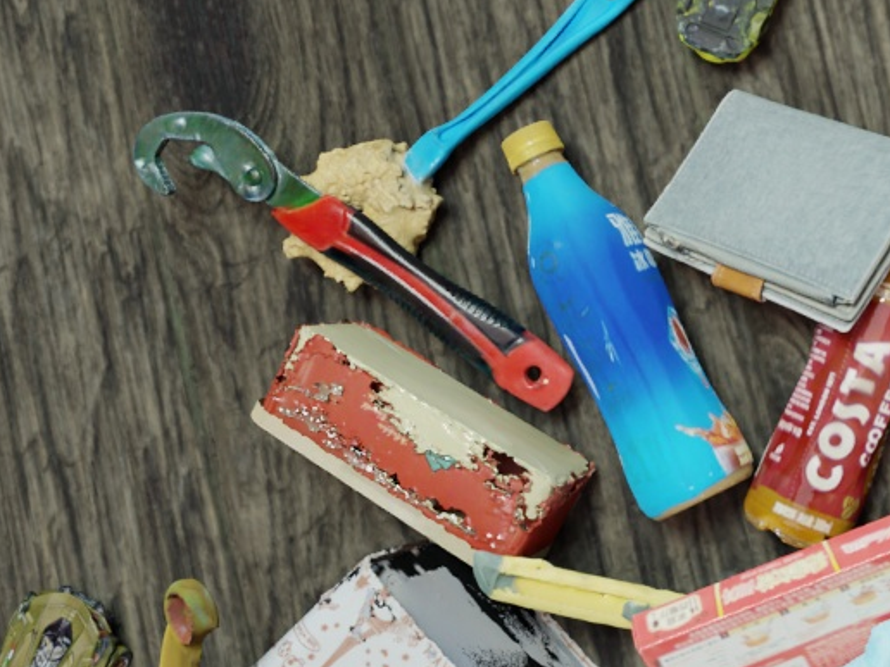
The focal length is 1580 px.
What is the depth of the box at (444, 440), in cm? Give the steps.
Endpoints: (284, 360), (560, 529)
True size: about 17.3 cm
Size in pixels = sqrt((560 - 284)^2 + (529 - 360)^2) = 324 px
Distance = focal length * true size / size in pixels = 1580 * 17.3 / 324 = 84.4 cm
